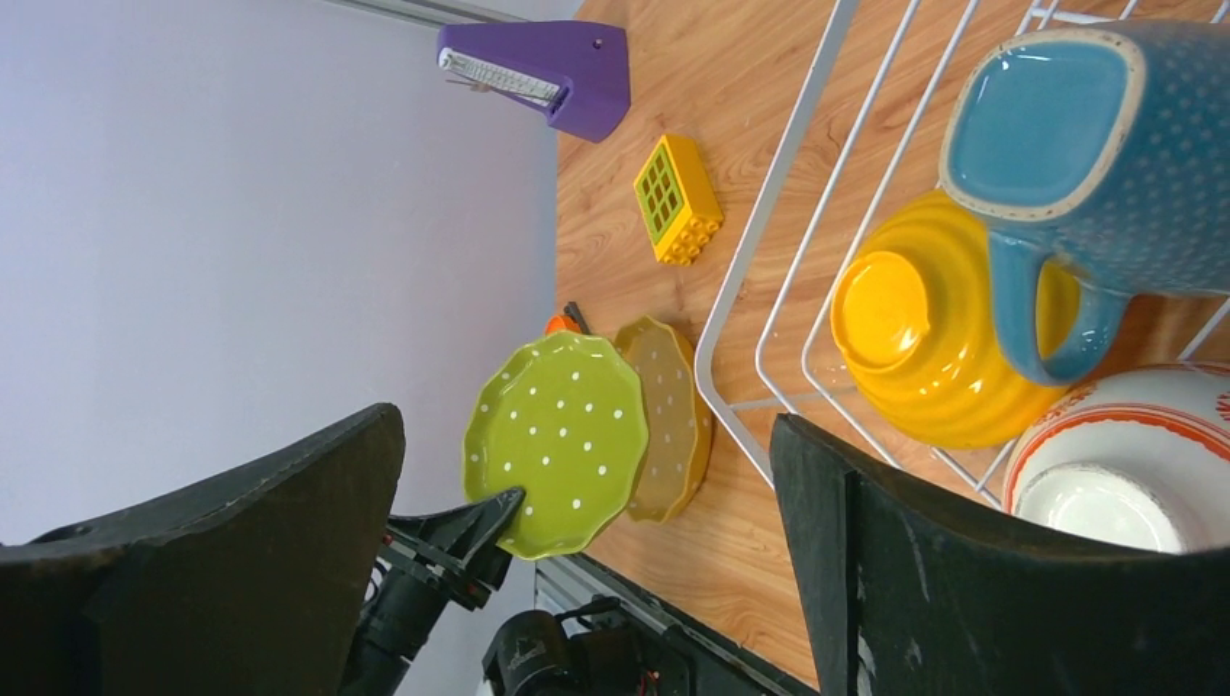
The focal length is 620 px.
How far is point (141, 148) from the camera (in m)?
0.706
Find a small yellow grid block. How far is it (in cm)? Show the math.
Pixel: (680, 210)
Endpoints: (659, 141), (695, 257)
Size in pixels = √((695 − 659)² + (257 − 141)²) = 121 px
Actual size ≈ 10.8 cm
Depth = focal length × actual size ÷ size in pixels = 620 × 10.8 ÷ 121 = 55.3 cm
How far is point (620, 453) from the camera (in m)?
0.500
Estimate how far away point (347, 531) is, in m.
0.118
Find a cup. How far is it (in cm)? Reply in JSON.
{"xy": [1087, 138], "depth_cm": 15.5}
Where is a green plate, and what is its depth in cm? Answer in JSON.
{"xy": [557, 435], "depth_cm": 54.2}
